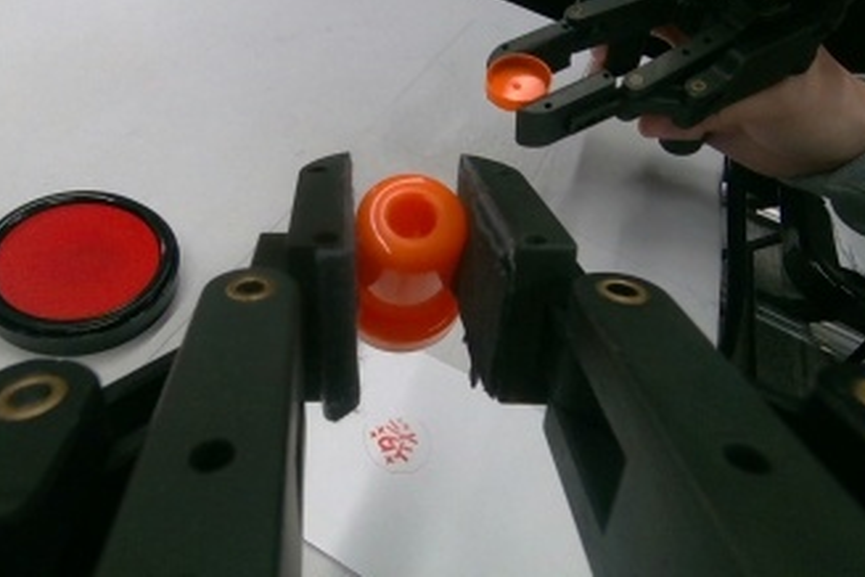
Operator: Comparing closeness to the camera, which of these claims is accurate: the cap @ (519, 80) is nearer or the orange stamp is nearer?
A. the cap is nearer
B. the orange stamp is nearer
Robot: B. the orange stamp is nearer
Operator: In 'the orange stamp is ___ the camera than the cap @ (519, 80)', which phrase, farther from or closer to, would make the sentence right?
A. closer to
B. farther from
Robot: A. closer to
